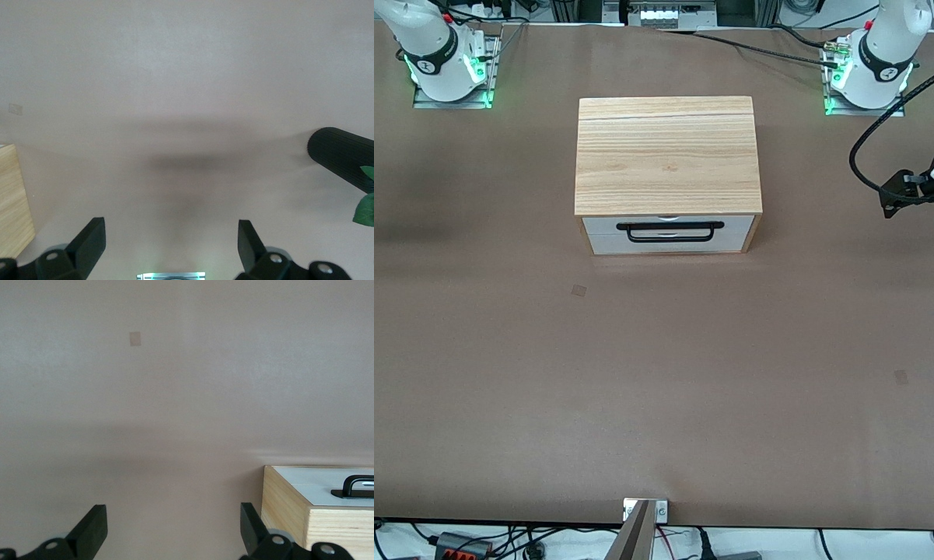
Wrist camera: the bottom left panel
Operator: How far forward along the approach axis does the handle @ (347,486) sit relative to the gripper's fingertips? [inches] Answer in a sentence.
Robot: The along-axis distance from the fingertips to the handle @ (347,486) works out to 8.3 inches.
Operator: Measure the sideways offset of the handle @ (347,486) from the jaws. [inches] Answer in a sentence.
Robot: In the left-right direction, the handle @ (347,486) is displaced from the claw by 11.0 inches right.
